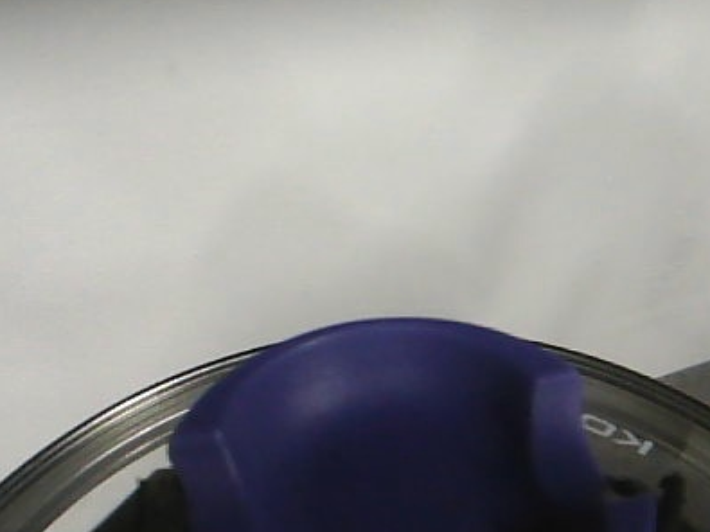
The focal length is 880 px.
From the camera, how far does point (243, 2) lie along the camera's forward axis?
1.001ft

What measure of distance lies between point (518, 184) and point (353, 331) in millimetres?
288

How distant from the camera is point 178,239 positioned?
34.0 cm

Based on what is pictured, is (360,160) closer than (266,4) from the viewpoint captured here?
No

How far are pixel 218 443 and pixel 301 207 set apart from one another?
25.1cm

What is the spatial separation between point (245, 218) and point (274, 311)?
0.049 metres

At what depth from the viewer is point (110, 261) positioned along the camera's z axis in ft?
1.091

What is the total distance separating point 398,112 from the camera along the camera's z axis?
1.157 ft

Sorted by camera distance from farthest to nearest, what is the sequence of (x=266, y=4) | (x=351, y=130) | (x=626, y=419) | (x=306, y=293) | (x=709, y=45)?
(x=709, y=45) → (x=306, y=293) → (x=351, y=130) → (x=266, y=4) → (x=626, y=419)

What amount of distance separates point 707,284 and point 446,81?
0.237 metres

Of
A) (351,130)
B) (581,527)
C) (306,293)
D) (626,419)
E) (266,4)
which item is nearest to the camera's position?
(581,527)

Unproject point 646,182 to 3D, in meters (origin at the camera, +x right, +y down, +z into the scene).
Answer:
(0.145, -0.042, 0.436)

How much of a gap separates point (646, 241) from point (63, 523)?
1.344ft

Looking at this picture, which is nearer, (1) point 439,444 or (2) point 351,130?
(1) point 439,444

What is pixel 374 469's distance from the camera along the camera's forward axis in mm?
117

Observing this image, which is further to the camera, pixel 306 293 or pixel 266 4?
pixel 306 293

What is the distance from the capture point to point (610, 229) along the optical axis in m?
0.442

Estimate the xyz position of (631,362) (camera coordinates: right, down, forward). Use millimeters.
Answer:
(162, 56, 510)

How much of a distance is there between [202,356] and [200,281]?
0.038 metres

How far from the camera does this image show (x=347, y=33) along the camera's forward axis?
0.326 metres

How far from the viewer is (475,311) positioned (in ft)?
1.418

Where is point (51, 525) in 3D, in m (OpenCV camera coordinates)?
(-0.032, 0.027, 0.094)

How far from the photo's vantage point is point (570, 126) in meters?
0.396
